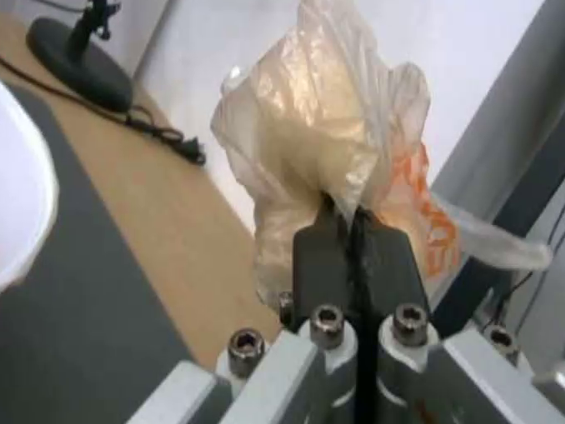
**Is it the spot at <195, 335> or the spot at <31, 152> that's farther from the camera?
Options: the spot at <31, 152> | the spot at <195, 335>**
the spot at <195, 335>

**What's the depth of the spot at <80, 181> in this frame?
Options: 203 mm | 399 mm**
399 mm

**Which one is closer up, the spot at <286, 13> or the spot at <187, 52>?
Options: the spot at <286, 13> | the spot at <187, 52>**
the spot at <286, 13>

